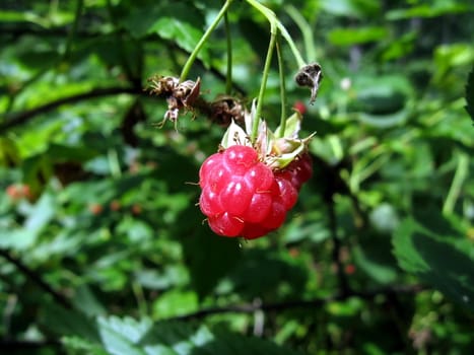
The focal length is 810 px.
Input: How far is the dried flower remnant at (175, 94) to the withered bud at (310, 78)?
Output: 2.5 cm.
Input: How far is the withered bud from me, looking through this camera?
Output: 14.0 cm.
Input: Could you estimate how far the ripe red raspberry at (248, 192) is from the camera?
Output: 13.6 cm.
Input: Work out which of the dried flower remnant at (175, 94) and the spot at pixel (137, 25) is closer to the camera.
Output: The dried flower remnant at (175, 94).
